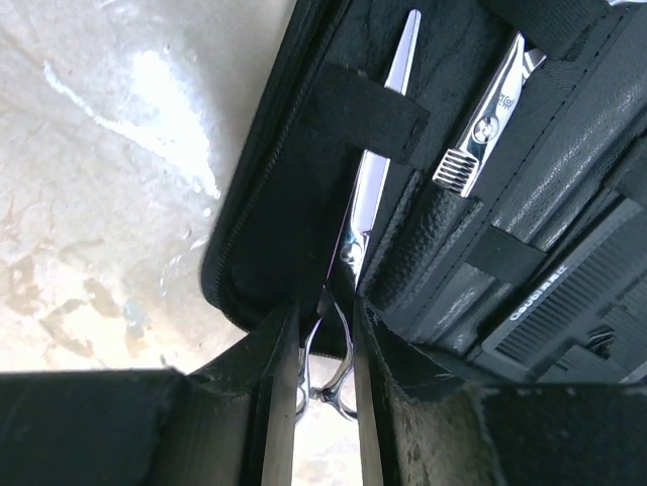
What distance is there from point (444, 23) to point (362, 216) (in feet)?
0.203

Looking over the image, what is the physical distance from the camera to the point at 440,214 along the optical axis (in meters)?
0.140

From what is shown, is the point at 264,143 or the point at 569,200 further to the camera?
the point at 569,200

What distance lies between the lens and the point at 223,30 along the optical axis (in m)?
0.109

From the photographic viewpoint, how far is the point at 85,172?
123mm

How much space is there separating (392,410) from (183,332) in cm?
12.4

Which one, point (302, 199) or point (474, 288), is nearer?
point (302, 199)

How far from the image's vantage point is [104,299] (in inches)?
5.82

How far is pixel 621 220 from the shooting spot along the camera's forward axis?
0.498 feet

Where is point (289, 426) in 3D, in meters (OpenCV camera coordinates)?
(-0.011, 0.048, 0.108)

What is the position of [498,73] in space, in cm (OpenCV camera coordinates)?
(5.2, -5.5, 12.3)

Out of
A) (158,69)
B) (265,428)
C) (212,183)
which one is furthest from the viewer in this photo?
(212,183)

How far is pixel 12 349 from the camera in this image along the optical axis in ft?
0.505

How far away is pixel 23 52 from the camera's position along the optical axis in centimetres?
10.4

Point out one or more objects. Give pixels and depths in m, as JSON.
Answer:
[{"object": "open black zippered fabric case", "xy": [294, 172], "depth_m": 0.128}, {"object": "black plastic comb", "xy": [566, 294], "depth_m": 0.166}, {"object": "black elastic strap", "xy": [375, 111], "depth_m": 0.122}, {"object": "slim silver metal scissors", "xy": [366, 192], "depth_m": 0.131}]

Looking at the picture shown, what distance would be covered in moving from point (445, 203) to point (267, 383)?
0.092 meters

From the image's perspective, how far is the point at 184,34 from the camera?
108 millimetres

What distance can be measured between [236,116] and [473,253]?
9.9 cm
